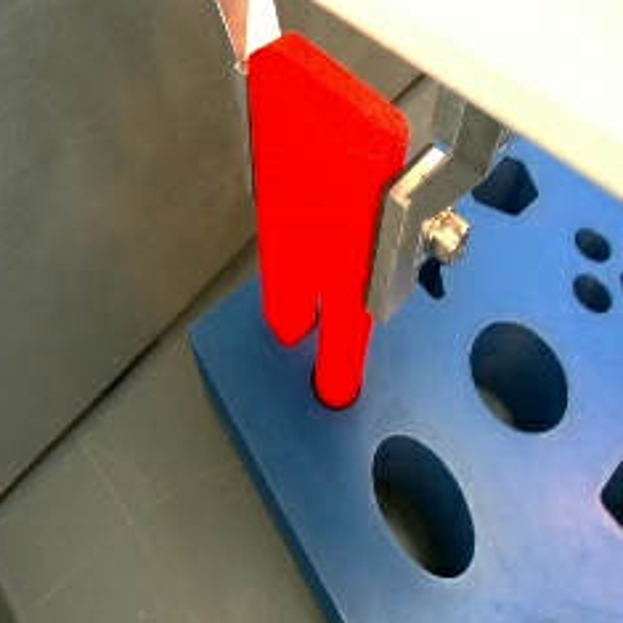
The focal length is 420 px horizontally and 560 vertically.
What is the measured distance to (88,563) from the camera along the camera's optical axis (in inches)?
7.60

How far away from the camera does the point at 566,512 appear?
154mm

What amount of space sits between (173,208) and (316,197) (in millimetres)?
148

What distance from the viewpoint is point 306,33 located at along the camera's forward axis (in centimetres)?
29.4

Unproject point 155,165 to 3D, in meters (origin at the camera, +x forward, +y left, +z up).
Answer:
(0.237, 0.091, 0.063)

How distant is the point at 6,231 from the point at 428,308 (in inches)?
8.06

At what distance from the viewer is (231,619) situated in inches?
7.32

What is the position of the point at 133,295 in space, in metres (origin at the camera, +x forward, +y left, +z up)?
(0.233, 0.101, 0.007)

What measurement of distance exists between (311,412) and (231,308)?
0.054 meters

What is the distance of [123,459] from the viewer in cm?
21.6

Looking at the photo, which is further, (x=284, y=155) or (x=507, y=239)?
(x=507, y=239)

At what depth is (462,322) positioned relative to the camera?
0.622 ft

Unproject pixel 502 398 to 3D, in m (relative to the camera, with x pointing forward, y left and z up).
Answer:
(0.220, -0.100, -0.034)

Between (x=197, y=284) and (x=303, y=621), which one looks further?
(x=197, y=284)

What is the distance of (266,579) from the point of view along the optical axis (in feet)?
0.635

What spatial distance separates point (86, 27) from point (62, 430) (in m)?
0.161

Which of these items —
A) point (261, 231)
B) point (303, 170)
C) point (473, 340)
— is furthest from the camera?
point (473, 340)

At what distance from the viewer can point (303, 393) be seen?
0.176 meters

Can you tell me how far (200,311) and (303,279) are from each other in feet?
0.406

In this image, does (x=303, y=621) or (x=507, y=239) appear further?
(x=507, y=239)

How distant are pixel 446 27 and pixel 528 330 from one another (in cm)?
14.6

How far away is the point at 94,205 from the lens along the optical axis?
219 mm

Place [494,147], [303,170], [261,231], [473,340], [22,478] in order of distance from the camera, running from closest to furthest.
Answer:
[494,147] → [303,170] → [261,231] → [473,340] → [22,478]
